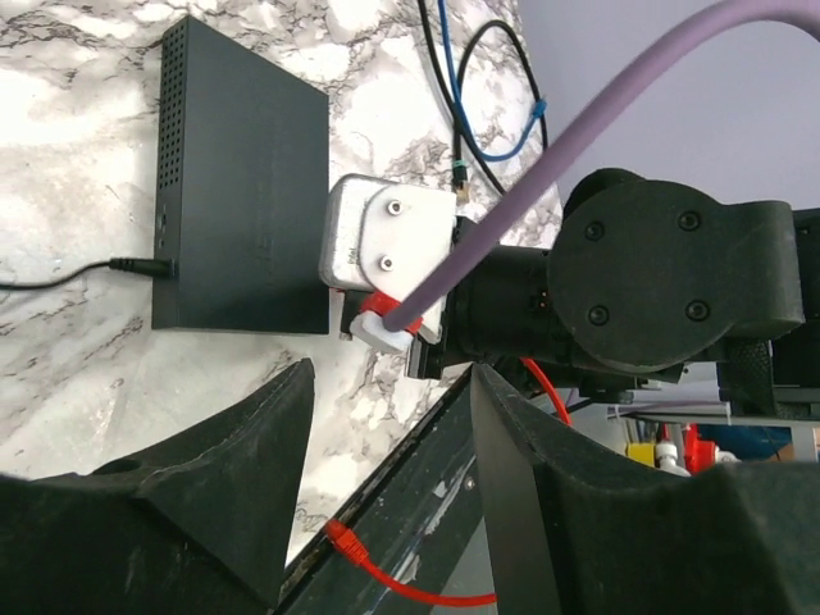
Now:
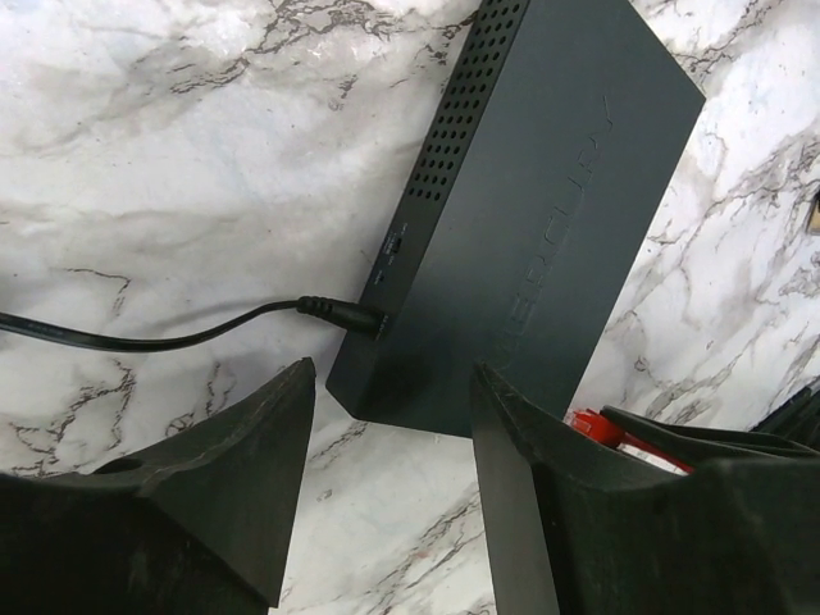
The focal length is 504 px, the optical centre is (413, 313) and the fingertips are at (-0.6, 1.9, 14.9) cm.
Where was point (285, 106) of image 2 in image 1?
[24, 82]
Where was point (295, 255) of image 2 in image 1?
[52, 184]
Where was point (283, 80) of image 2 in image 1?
[20, 65]
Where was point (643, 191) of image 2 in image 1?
[314, 156]
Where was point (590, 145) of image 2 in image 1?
[264, 134]
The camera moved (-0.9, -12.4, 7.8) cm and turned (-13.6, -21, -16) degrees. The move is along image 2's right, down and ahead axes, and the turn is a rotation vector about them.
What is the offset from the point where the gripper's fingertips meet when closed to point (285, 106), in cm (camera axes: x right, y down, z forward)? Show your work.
Same point in image 1: (24, 82)
Lens distortion: small
Without the rotation = (24, 82) rotated by (13.6, 21, 16) degrees = (312, -102)
Shift in y = -102 - 106 = -208 px
Pixels from centre = -102 - 313 = -415 px
Depth = (focal length * move down - pixels from centre * move ahead) / shift = (504 * (-12.4) - (-415) * 7.8) / (-208) = (-6249.6 - (-3237)) / (-208) = -3012.6 / (-208) = 14.5 cm
Right of the camera = (x - centre x) * depth / focal length = (285 - 413) * 14.5 / 504 = -3.7 cm
Down from the camera = (y - centre y) * depth / focal length = (106 - 313) * 14.5 / 504 = -6.0 cm
Offset = (right, down, depth) - fingertips = (-3.7, -6.0, 14.5) - (-0.6, 1.9, 14.9) = (-3.1, -7.9, -0.4) cm
Between the fingers? no
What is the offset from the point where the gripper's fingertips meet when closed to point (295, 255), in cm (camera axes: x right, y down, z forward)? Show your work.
Same point in image 1: (52, 184)
Lens distortion: small
Without the rotation = (52, 184) rotated by (13.6, 21, 16) degrees = (317, 11)
Shift in y = 11 - 255 = -244 px
Pixels from centre = 11 - 313 = -302 px
Depth = (focal length * move down - pixels from centre * move ahead) / shift = (504 * (-12.4) - (-302) * 7.8) / (-244) = (-6249.6 - (-2355.6)) / (-244) = -3894 / (-244) = 16.0 cm
Right of the camera = (x - centre x) * depth / focal length = (295 - 413) * 16.0 / 504 = -3.7 cm
Down from the camera = (y - centre y) * depth / focal length = (255 - 313) * 16.0 / 504 = -1.8 cm
Offset = (right, down, depth) - fingertips = (-3.7, -1.8, 16.0) - (-0.6, 1.9, 14.9) = (-3.1, -3.7, 1.1) cm
Between the fingers? no
